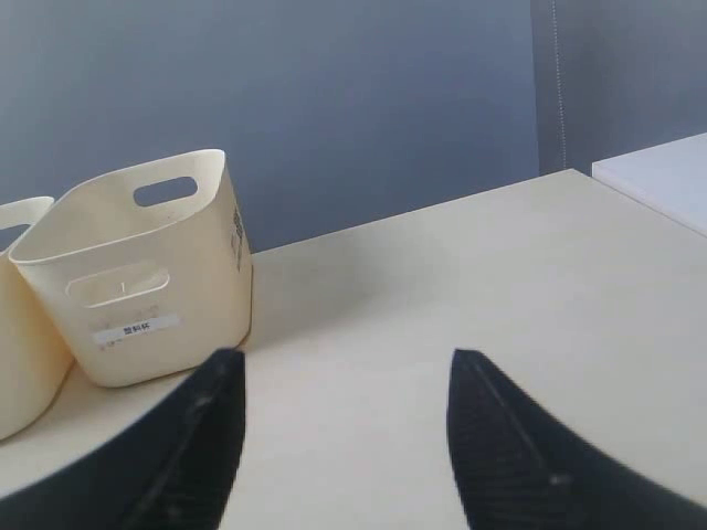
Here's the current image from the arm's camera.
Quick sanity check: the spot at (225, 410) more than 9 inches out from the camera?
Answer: no
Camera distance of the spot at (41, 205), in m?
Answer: Around 0.615 metres.
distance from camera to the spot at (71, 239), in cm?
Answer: I'd say 56.8 centimetres.
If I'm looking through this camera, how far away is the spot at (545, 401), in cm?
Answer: Its depth is about 38.0 centimetres.
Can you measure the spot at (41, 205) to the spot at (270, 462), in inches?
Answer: Just about 16.5 inches.
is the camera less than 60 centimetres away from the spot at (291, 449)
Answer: yes
